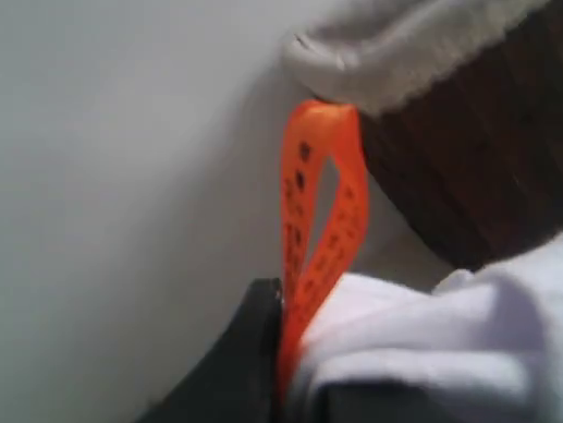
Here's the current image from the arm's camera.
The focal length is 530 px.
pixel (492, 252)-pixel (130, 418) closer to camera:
pixel (492, 252)
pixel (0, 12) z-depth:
57.0 cm
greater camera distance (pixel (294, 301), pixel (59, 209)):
pixel (59, 209)
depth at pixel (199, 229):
74.4 cm
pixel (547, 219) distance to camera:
55.1 cm
